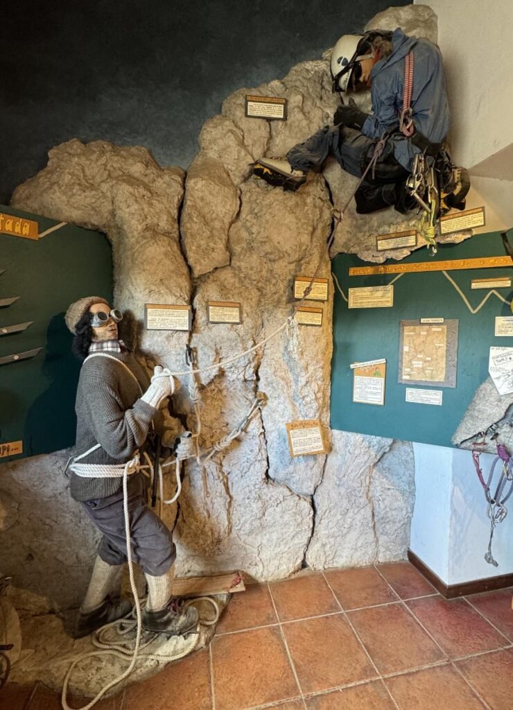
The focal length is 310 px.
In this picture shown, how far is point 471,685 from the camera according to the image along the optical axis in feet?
4.82

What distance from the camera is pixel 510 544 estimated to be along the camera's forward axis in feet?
6.68

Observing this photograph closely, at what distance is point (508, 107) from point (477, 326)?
1131 mm

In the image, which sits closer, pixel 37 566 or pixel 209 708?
pixel 209 708

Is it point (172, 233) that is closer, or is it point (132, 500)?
point (132, 500)

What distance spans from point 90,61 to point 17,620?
126 inches

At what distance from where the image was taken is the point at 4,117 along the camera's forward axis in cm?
183

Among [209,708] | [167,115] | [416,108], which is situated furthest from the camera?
[167,115]

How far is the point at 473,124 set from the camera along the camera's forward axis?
1.83 m

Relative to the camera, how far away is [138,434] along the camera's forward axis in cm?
145

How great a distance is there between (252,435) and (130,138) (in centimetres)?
205

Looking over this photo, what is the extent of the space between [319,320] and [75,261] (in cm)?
146

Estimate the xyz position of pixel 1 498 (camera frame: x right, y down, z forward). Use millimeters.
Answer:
(-1363, 766, 1685)

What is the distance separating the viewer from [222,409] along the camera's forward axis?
2020mm

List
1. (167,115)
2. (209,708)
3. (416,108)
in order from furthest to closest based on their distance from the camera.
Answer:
1. (167,115)
2. (416,108)
3. (209,708)

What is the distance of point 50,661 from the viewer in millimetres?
1549

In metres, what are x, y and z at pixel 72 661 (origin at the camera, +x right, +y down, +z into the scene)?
(-0.90, 1.50, 1.54)

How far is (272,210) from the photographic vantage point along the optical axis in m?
1.95

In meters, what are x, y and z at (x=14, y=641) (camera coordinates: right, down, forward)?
(-1.20, 1.42, 1.56)

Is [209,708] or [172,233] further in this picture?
[172,233]

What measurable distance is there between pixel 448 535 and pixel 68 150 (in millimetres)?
3292

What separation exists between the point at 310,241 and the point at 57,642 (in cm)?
265

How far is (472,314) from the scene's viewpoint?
1.73m
